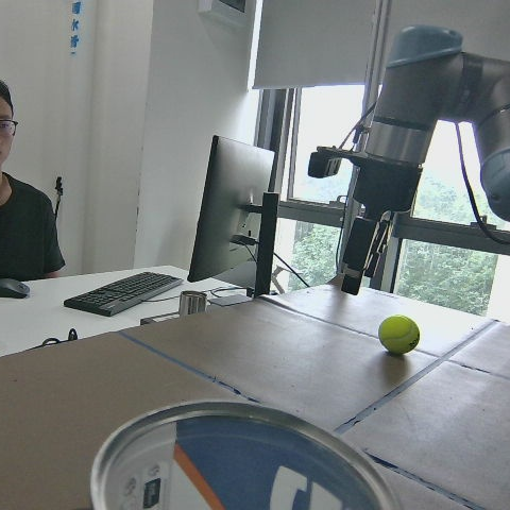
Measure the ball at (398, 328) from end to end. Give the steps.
Real span ~ 6.6 cm
Edges: (398, 315), (398, 353)
Span in pixels = 353 - 315 = 38 px
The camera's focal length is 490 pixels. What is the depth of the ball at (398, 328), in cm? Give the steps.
Depth = focal length * real span / span in pixels = 490 * 6.6 / 38 = 85.1 cm
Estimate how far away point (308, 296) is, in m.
1.20
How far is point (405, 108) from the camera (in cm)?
57.6
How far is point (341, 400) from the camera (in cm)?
65.8
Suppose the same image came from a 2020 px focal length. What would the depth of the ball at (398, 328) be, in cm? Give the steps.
Depth = focal length * real span / span in pixels = 2020 * 6.6 / 38 = 350.8 cm
